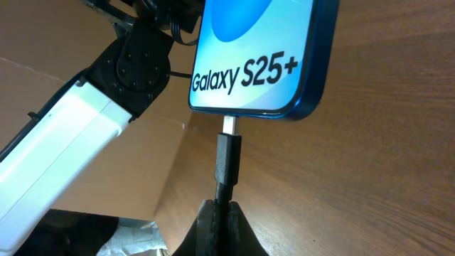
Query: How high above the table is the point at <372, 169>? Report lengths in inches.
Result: 0.0
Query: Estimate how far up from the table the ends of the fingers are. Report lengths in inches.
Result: 11.4
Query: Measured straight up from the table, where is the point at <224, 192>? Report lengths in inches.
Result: 11.7
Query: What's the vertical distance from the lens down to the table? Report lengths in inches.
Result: 13.8
